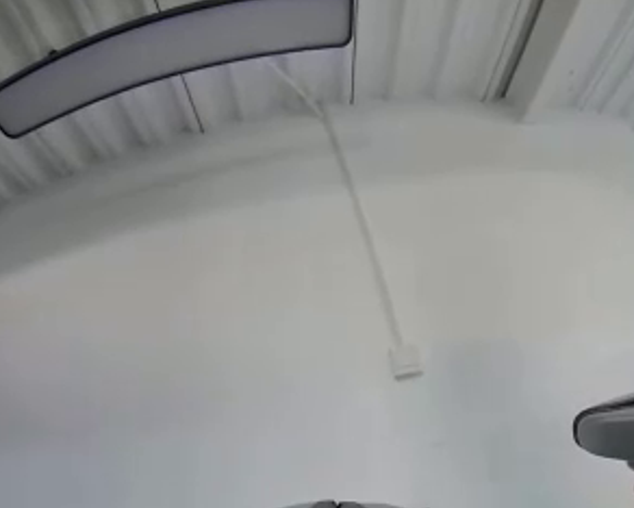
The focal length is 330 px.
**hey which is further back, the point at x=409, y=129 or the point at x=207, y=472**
point at x=409, y=129

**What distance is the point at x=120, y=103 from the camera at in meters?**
1.30

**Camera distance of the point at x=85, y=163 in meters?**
1.48

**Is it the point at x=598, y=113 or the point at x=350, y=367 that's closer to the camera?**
point at x=350, y=367

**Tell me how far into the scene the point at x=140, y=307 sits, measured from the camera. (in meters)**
1.07

